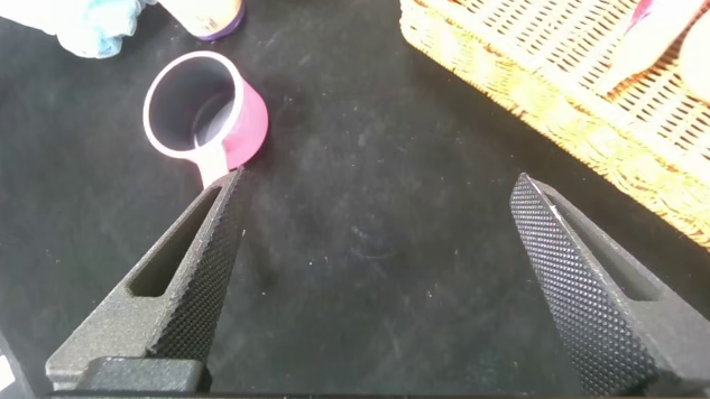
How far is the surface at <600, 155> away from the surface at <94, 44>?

457 mm.

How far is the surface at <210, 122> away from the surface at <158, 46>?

116 mm.

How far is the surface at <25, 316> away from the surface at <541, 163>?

481 mm.

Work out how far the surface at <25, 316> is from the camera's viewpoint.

348 mm.

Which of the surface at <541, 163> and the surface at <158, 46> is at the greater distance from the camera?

The surface at <158, 46>.

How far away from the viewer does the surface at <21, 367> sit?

338 mm.

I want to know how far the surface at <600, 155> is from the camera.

226 mm.

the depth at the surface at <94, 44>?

364 mm.

